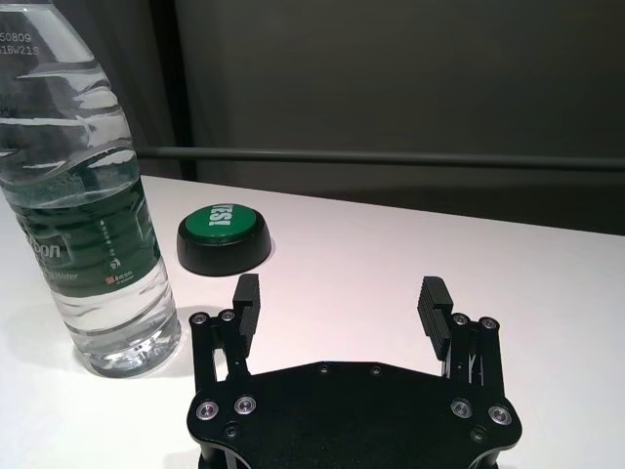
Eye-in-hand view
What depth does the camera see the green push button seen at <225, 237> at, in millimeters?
Roughly 323 millimeters
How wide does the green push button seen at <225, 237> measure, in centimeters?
Roughly 8.2 centimeters
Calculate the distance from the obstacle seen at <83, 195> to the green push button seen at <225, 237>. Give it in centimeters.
Roughly 15.5 centimeters
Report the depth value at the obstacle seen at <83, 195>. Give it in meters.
Roughly 0.171 meters
